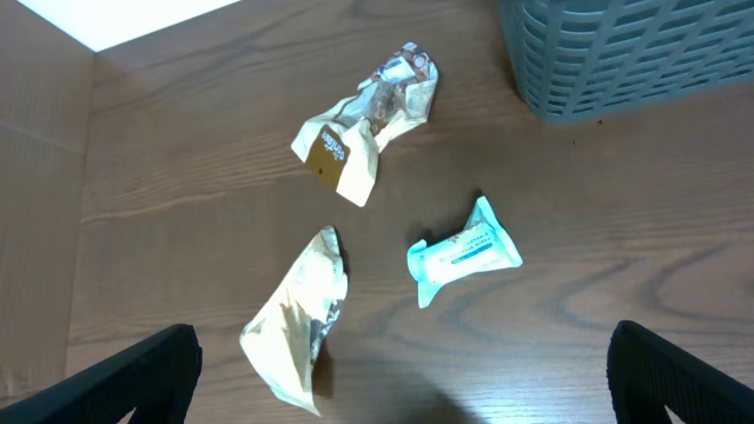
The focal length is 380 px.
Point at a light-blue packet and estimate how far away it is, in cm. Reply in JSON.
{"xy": [480, 251], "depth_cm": 41.2}
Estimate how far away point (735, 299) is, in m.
0.375
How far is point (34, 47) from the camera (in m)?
0.626
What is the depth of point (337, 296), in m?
0.473
